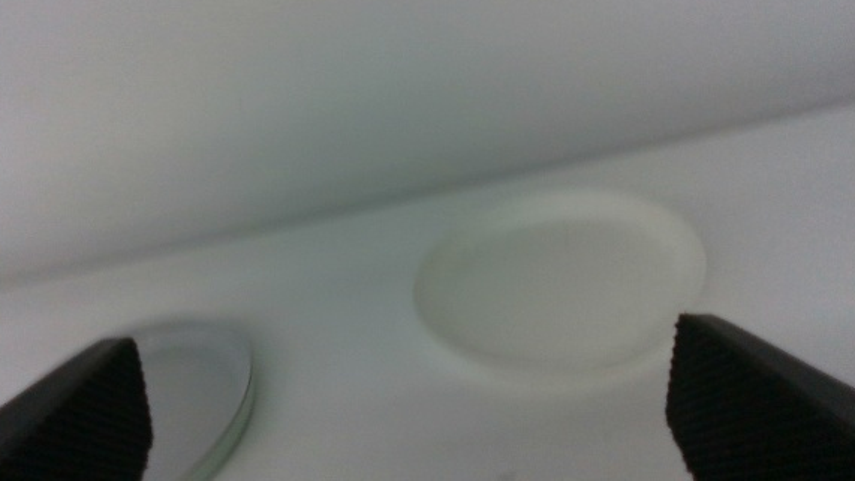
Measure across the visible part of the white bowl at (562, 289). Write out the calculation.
True size ≈ 19.0 cm
Edges: (415, 282), (704, 282)
Size in pixels = 704 - 415 = 289 px
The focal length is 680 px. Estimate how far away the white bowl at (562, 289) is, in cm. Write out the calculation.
Distance from the camera = focal length * true size / size in pixels = 680 * 19.0 / 289 = 44.7 cm
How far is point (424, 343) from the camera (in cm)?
44.6
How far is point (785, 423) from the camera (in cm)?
8.7
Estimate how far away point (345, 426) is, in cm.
39.9
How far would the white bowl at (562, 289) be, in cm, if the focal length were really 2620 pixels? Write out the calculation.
Distance from the camera = focal length * true size / size in pixels = 2620 * 19.0 / 289 = 172.2 cm
